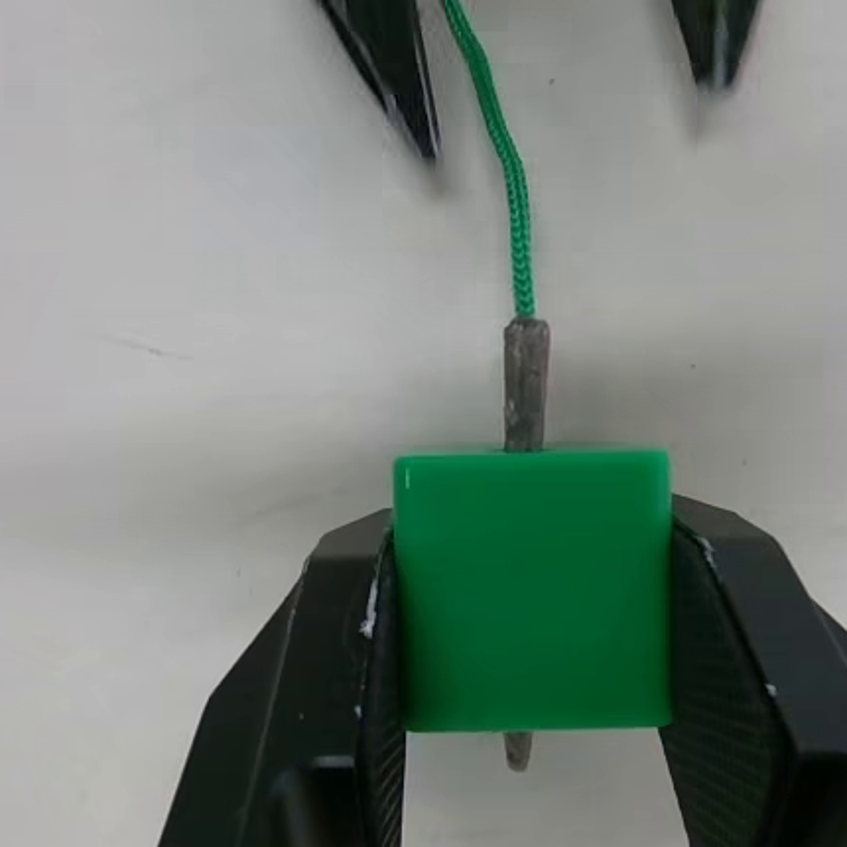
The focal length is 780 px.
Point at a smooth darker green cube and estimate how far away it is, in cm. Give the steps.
Pixel: (532, 584)
Edges: (531, 454), (539, 730)
Span in the image = √((539 - 531)² + (730 - 454)²) = 276 px
Real span ≈ 2.9 cm
Depth = focal length · real span / span in the image = 780 · 2.9 / 276 = 8.2 cm
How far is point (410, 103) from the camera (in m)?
0.094
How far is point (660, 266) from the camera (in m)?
0.101
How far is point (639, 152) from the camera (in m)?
0.101
